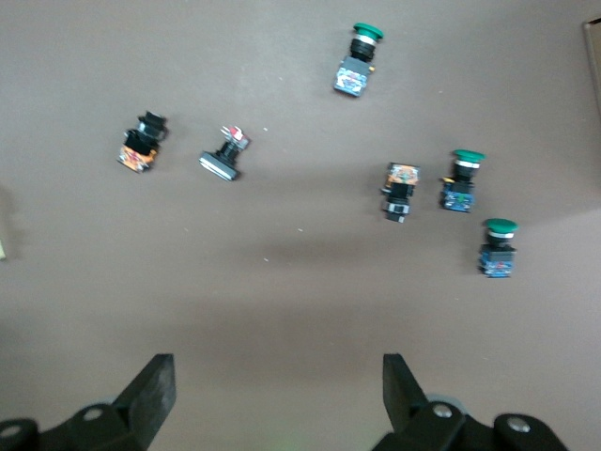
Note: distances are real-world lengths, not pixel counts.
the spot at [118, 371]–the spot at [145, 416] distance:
0.55 m
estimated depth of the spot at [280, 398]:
0.59 m
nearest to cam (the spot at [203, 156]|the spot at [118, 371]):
the spot at [203, 156]
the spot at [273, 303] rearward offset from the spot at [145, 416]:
0.42 m
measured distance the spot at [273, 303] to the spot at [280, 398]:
0.17 m
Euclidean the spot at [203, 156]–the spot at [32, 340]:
0.42 m
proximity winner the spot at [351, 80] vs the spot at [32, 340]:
the spot at [351, 80]
